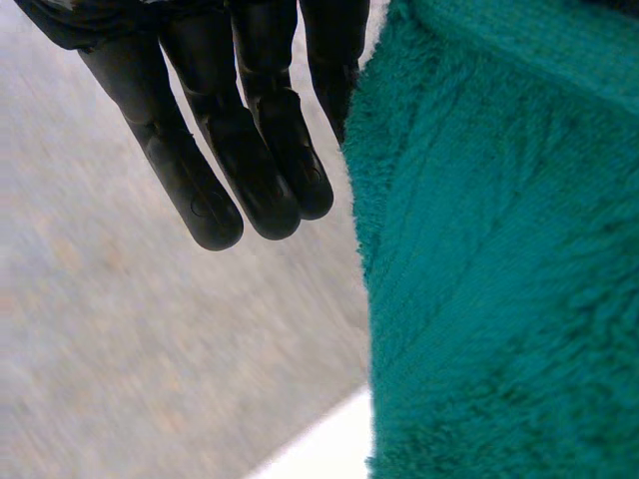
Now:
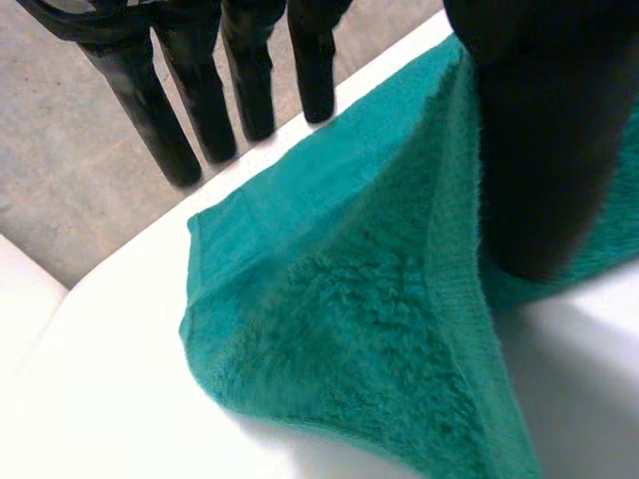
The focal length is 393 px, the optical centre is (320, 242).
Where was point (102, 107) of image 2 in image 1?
[138, 425]
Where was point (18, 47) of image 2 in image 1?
[79, 378]
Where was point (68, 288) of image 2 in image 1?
out of view
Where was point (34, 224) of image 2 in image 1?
out of view
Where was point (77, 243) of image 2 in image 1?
out of view
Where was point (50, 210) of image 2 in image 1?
out of view
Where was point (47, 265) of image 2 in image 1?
out of view
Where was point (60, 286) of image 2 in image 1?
out of view
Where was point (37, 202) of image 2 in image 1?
out of view
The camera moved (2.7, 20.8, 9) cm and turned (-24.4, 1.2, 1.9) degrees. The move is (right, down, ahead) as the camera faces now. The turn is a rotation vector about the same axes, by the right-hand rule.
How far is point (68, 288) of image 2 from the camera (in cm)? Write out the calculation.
In image 1: out of view, so can't triangulate
Depth by eye ~ 59.1 cm
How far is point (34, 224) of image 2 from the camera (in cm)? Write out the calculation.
In image 1: out of view, so can't triangulate
Depth by eye ~ 56.1 cm
